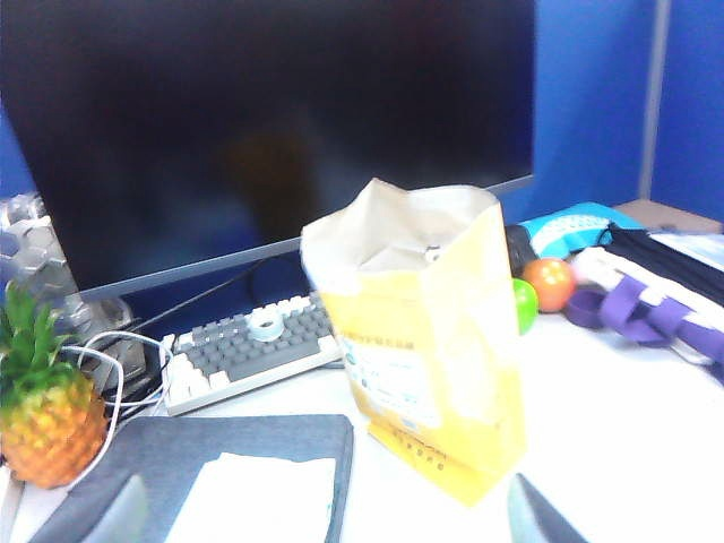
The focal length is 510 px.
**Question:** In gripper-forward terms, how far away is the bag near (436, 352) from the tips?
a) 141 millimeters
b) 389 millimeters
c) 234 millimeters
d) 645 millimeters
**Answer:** c

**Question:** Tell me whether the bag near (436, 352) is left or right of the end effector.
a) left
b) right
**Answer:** b

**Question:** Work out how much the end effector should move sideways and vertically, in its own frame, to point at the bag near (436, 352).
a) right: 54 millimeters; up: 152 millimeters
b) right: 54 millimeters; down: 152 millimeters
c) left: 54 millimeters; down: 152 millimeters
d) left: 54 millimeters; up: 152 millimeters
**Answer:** b

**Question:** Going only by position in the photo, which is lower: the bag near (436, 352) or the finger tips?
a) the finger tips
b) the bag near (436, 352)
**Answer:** a

